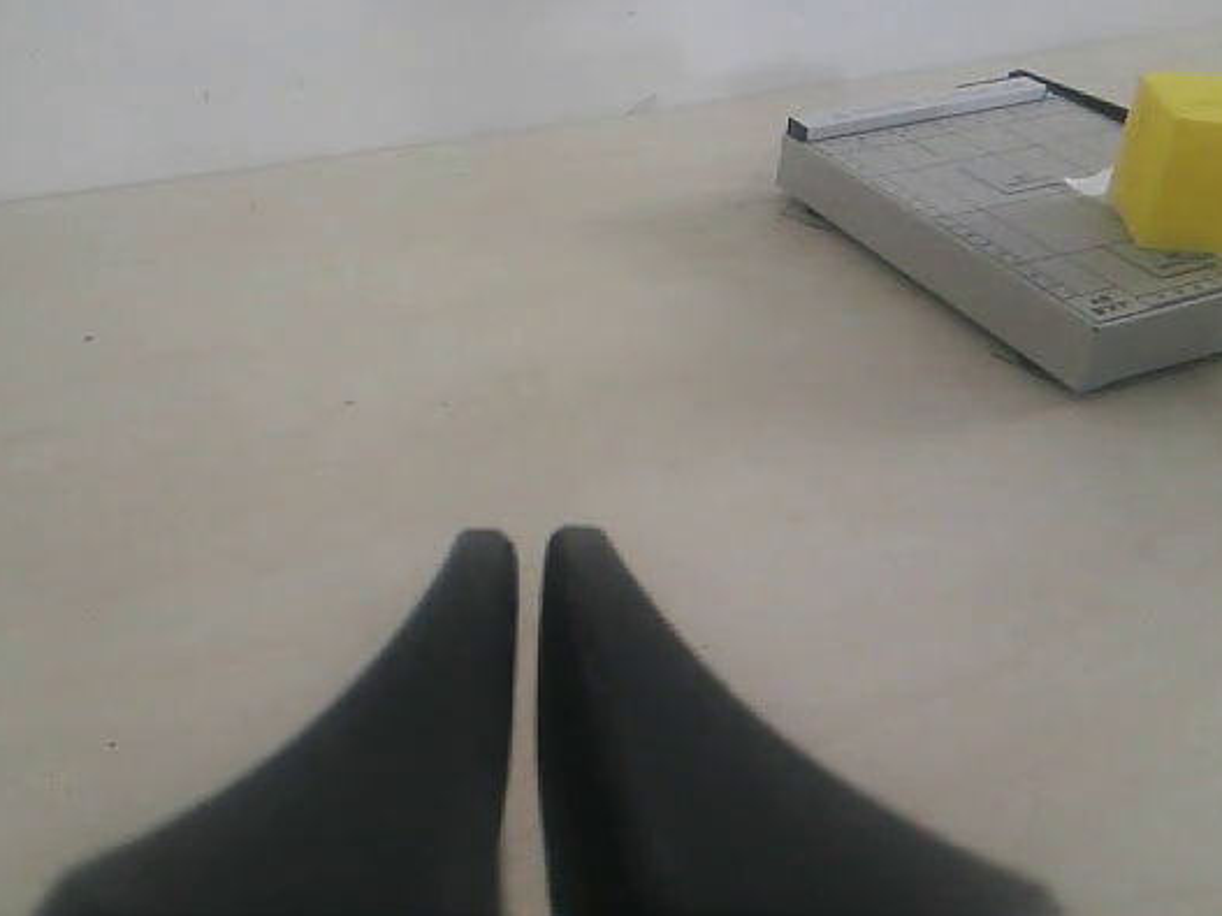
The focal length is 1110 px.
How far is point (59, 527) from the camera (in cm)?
40.4
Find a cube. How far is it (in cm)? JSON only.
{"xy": [1202, 168], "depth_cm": 47.5}
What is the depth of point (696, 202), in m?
0.625
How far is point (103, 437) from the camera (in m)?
0.448
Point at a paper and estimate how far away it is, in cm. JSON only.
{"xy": [1093, 186], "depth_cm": 55.0}
